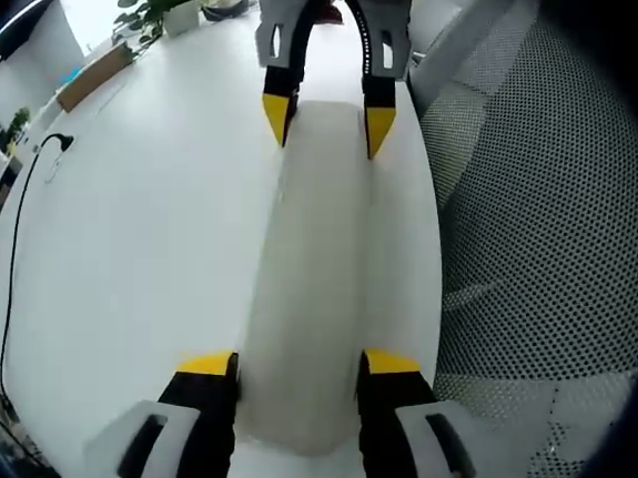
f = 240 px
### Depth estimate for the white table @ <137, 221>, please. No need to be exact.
Approx. 16 cm.

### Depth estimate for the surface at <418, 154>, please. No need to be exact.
Approx. 18 cm.

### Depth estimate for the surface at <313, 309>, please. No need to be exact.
Approx. 10 cm.

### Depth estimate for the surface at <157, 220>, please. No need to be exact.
Approx. 16 cm.

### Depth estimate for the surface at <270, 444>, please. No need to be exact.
Approx. 7 cm.

